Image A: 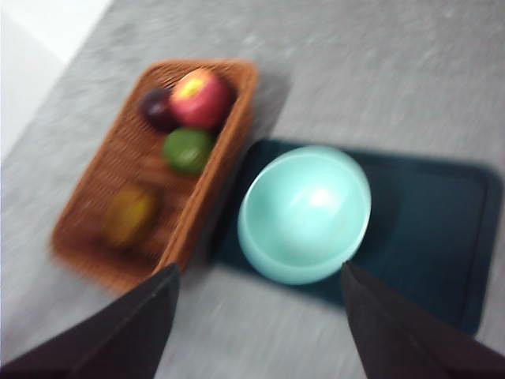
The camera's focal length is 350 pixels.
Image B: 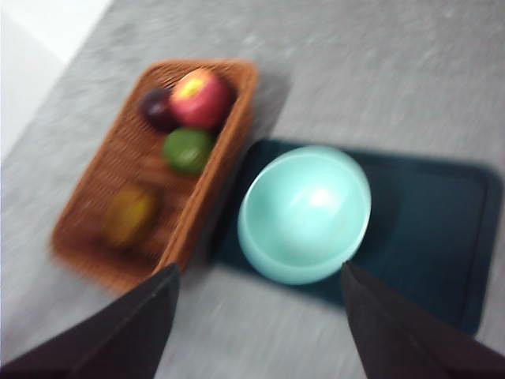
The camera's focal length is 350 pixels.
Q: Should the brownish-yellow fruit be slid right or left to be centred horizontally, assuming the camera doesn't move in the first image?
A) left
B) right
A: B
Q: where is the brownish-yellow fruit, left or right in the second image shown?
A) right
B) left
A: B
